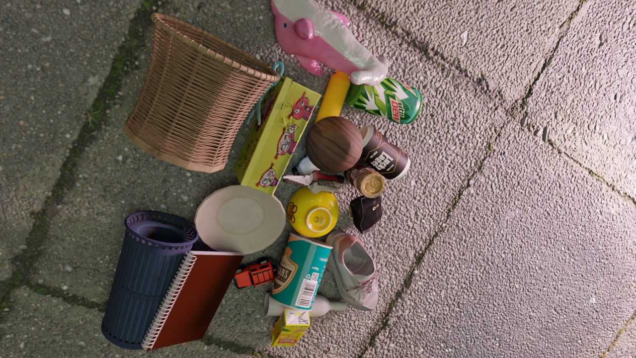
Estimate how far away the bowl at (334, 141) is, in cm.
92.9
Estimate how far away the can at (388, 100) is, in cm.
95.3
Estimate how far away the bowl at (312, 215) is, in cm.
100.2
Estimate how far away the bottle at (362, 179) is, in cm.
98.5
